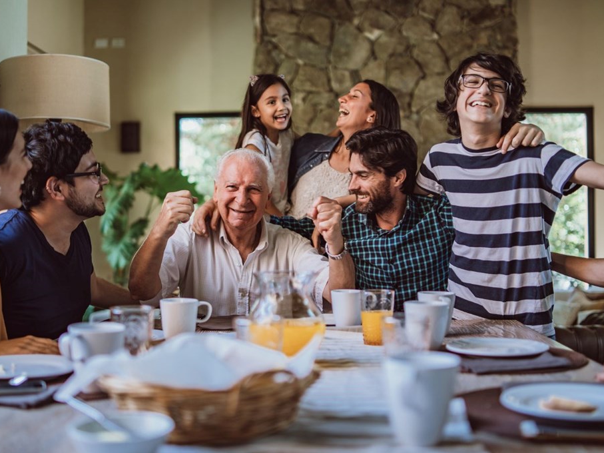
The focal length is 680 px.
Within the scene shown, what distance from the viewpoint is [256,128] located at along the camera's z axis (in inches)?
125

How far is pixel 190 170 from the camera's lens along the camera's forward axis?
630 centimetres

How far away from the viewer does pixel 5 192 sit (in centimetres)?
157

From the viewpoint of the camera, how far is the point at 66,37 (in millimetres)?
5888

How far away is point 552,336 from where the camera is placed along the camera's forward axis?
2.09 m

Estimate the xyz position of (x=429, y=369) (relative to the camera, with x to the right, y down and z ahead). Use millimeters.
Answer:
(149, 167, 799)

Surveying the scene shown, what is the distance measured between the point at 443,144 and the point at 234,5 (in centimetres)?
442

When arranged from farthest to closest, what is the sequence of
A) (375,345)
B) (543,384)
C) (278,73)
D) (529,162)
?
1. (278,73)
2. (529,162)
3. (375,345)
4. (543,384)

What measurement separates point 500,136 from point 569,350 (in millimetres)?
945

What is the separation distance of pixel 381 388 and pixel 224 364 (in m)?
0.35

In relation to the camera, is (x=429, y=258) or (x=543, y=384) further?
(x=429, y=258)

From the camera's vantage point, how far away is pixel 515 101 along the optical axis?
2.18m

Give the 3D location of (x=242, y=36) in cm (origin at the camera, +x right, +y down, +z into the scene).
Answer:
(-54, -172, 617)

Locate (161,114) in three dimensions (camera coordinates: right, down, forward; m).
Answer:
(-1.28, -1.02, 6.23)

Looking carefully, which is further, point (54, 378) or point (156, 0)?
point (156, 0)

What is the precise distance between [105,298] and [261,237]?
22.2 inches

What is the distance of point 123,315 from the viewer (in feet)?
3.58

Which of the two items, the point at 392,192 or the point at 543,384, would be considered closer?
the point at 543,384

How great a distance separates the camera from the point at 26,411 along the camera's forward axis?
0.97 metres

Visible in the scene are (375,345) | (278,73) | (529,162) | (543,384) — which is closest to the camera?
(543,384)

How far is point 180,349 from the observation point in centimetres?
83

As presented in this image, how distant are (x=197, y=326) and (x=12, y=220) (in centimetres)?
63

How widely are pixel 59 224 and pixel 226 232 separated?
1.87 ft
